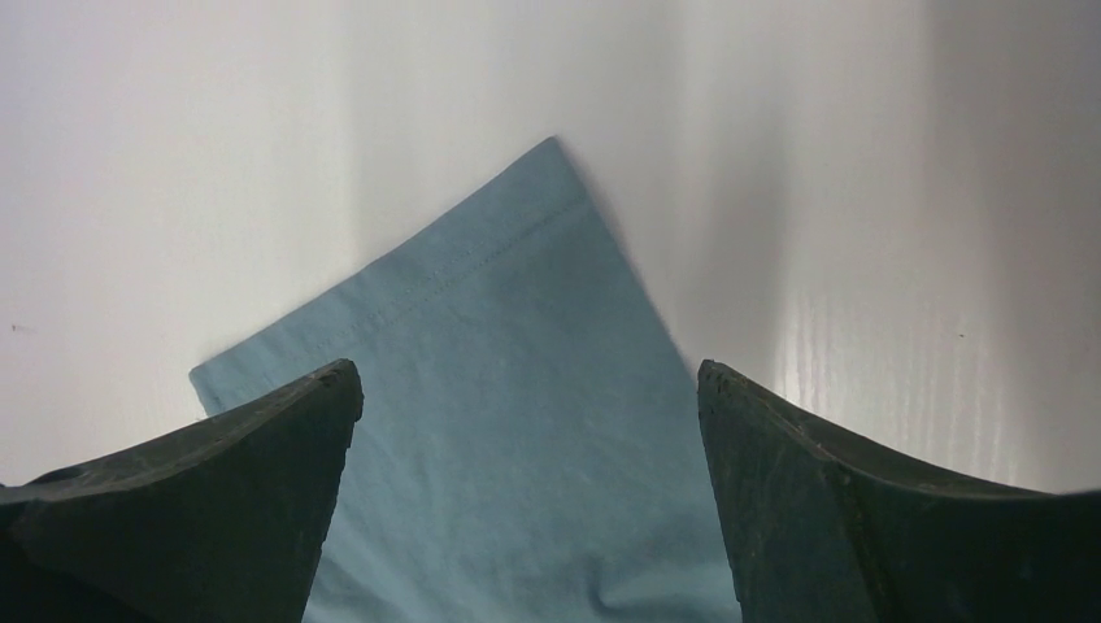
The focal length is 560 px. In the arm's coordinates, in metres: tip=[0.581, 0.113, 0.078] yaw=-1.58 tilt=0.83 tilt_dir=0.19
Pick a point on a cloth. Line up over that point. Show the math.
Cloth: pixel (525, 513)
Going straight down, the gripper lands at: (560, 348)
Gap right in the picture: about -0.015 m
Gap up in the picture: about -0.063 m
Picture right, in the arm's axes = (cos(yaw), sin(yaw)) = (cos(-1.58), sin(-1.58)) = (-0.009, -1.000)
Picture up, in the arm's axes = (-sin(yaw), cos(yaw)) = (1.000, -0.009)
Move = gap right * picture right + gap up * picture up = -0.015 * (-0.009, -1.000) + (-0.063) * (1.000, -0.009) = (-0.063, 0.016) m
Goal = tip + move = (0.581, 0.113) + (-0.063, 0.016) = (0.518, 0.129) m
Distance to move = sqrt((-0.063)^2 + 0.016^2) = 0.065 m
Lined up already (within 0.02 m)? 0.065 >= 0.02, so no
